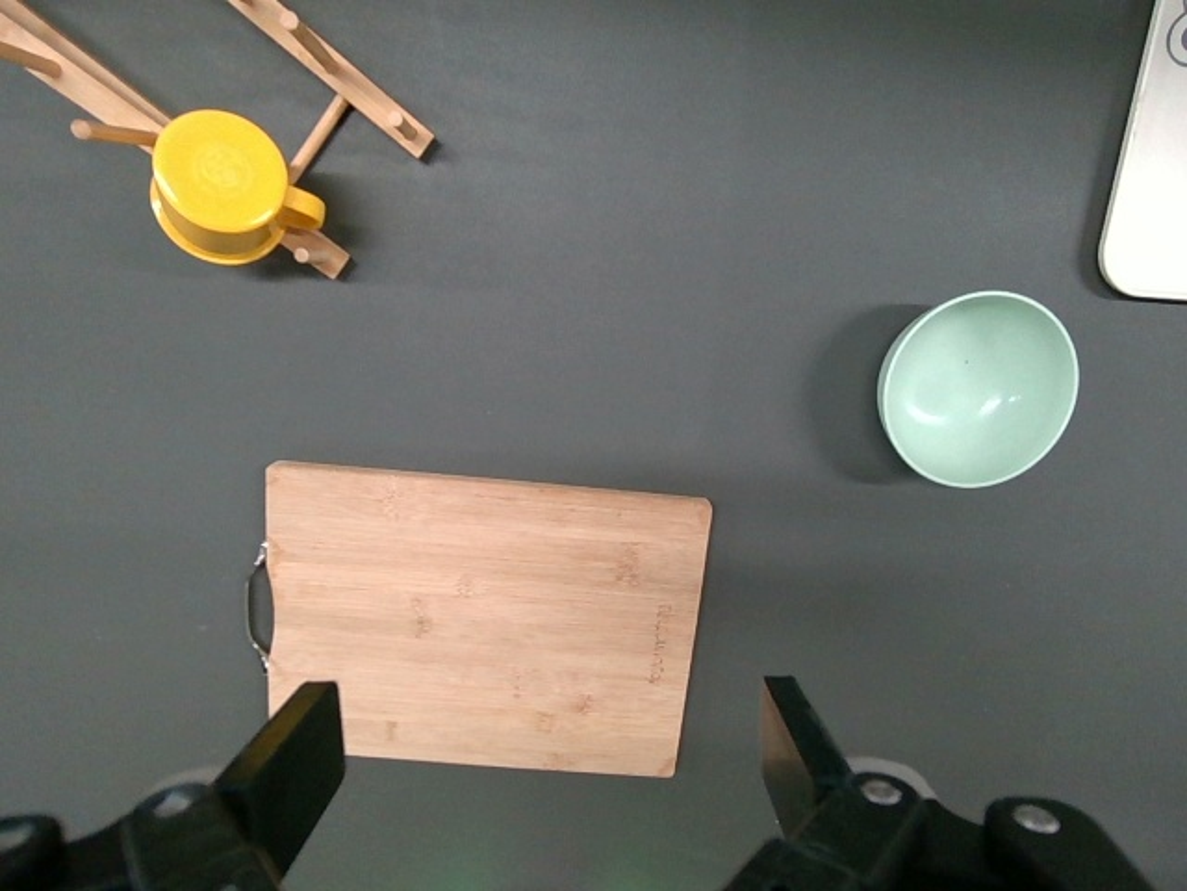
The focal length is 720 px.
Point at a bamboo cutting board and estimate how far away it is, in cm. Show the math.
Pixel: (501, 622)
Edge pixels: (275, 604), (693, 639)
Span in pixels = √((693 - 275)² + (639 - 604)²) = 419 px
Actual span ≈ 32.5 cm
Depth = focal length × actual span / span in pixels = 720 × 32.5 / 419 = 55.8 cm
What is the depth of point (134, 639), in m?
0.565
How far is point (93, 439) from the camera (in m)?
0.529
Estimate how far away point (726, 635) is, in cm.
57.7
